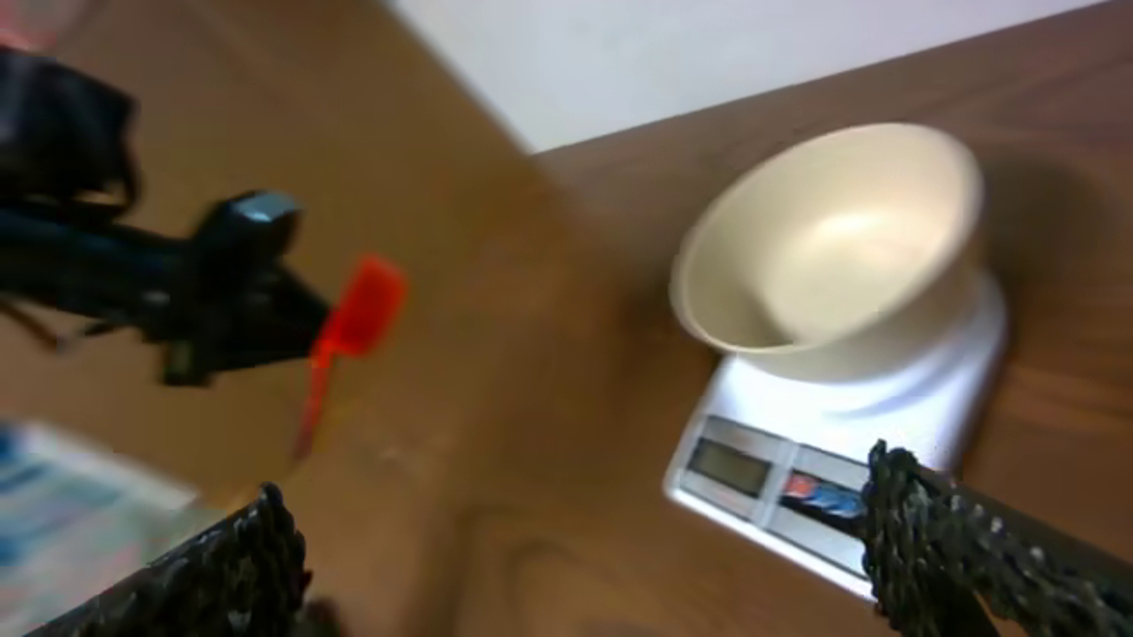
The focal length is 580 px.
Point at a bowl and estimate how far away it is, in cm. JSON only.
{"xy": [824, 239], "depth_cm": 39.0}
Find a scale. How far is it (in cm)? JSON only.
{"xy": [762, 478], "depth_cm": 34.6}
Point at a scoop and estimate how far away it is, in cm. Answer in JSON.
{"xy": [354, 319], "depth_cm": 32.5}
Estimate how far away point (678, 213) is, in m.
0.622
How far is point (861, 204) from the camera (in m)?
0.369
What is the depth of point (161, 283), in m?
0.306
